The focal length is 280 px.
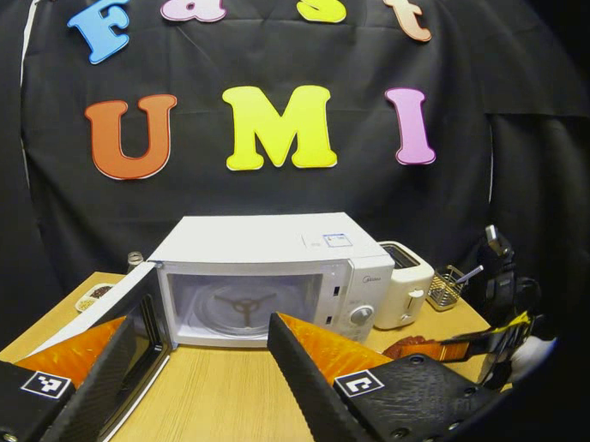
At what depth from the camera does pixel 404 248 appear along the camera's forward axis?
63.2 cm

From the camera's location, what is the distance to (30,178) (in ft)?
1.851

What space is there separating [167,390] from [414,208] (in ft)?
2.942

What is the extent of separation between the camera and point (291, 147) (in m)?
0.800

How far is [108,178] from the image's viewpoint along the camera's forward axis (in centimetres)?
67.0

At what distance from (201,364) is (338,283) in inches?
11.80

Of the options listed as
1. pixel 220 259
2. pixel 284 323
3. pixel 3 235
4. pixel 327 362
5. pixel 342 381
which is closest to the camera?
pixel 342 381

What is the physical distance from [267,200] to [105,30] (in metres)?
0.860

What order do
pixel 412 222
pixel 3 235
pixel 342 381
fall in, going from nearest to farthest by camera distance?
pixel 342 381 < pixel 3 235 < pixel 412 222

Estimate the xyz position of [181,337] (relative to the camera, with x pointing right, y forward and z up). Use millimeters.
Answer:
(-204, 463, -269)

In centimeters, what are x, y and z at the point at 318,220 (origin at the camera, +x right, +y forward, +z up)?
(5.1, 58.6, 0.1)

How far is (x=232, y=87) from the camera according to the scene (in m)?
0.713

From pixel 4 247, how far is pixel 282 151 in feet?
3.149

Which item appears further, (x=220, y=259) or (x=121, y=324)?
(x=220, y=259)

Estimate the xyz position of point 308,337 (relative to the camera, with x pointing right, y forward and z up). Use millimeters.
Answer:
(11, 129, -67)

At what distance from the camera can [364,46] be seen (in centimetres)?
74.3

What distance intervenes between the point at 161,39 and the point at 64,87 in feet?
1.219

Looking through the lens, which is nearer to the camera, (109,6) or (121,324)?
(121,324)

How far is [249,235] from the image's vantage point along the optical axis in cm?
49.6

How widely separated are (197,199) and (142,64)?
522mm

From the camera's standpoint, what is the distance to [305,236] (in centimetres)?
49.2

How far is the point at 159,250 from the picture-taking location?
0.409 m

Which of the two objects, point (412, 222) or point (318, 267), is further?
point (412, 222)
